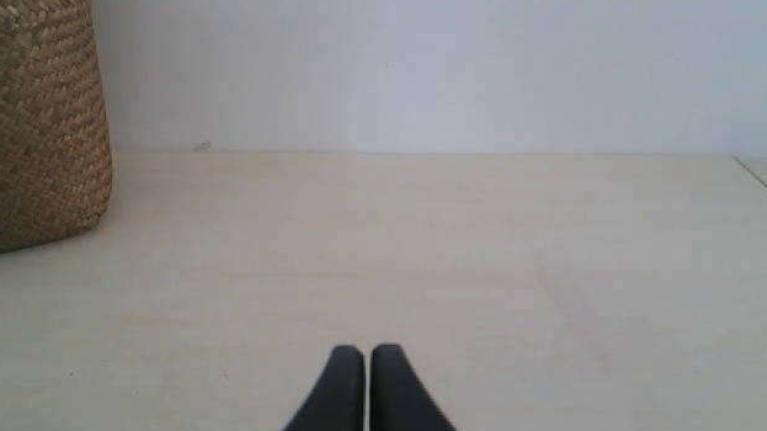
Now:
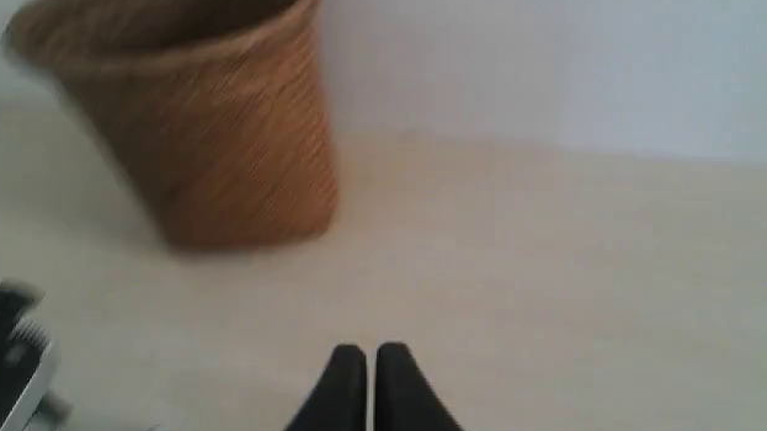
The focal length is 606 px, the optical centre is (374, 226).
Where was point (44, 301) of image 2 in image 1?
out of view
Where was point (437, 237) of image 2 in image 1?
[228, 225]
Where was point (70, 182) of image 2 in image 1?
out of view
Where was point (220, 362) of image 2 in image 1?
out of view
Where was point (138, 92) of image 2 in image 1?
out of view
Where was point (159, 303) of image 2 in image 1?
out of view
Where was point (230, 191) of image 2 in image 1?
out of view
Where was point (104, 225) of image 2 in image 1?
out of view
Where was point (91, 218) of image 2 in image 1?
out of view
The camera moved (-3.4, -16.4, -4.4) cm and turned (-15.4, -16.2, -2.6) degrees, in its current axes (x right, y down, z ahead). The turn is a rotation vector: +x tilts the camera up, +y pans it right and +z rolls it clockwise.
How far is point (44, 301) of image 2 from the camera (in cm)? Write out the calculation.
Same point in image 1: out of view, so can't triangulate
Depth ~ 58.4 cm
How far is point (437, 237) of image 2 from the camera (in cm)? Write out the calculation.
Same point in image 1: (228, 225)
Lens distortion: small
Without the rotation = (228, 225) rotated by (15.4, 16.2, 2.6) degrees = (405, 56)
Disparity in y = 56 - 237 = -181 px
Pixels from centre = 56 - 226 = -170 px
Depth = (focal length * move down - pixels from centre * move ahead) / disparity = (606 * (-16.4) - (-170) * (-4.4)) / (-181) = (-9938.4 - 748) / (-181) = -10686.4 / (-181) = 59.0 cm
